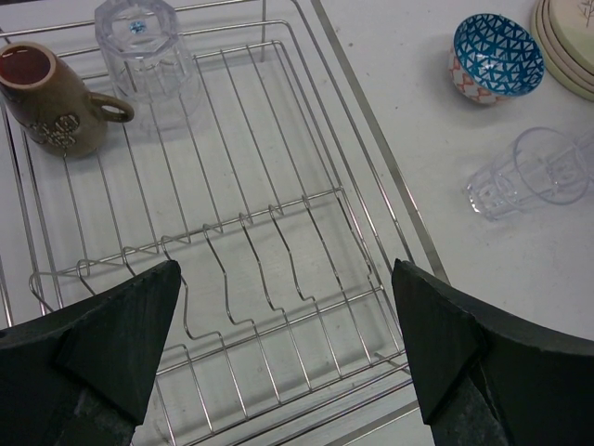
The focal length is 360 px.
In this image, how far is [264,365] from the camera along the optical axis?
0.34m

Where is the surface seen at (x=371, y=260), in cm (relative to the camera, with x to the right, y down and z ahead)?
(7.4, 3.7, 38.8)

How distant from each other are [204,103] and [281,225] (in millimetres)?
165

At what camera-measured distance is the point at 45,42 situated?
0.40 meters

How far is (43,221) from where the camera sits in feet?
1.12

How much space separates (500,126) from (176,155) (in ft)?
1.33

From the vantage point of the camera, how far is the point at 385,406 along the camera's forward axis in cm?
34.8

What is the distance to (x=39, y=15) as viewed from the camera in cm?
40.3

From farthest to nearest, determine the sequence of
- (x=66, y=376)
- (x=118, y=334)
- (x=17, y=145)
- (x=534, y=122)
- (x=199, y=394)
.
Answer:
(x=534, y=122)
(x=17, y=145)
(x=199, y=394)
(x=118, y=334)
(x=66, y=376)

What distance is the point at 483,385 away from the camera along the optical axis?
76mm

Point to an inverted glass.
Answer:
[144,56]

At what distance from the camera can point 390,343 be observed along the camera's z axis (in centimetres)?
36.7

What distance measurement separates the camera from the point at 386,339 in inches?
14.43

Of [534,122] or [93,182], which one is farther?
[534,122]

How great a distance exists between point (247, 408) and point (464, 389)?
28.8 centimetres

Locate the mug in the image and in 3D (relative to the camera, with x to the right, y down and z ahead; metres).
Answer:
(56, 103), at (-0.193, -0.096, 0.280)

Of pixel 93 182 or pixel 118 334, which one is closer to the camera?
pixel 118 334

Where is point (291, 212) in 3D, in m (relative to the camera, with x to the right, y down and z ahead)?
(-0.012, -0.015, 0.388)

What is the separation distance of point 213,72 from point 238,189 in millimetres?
148
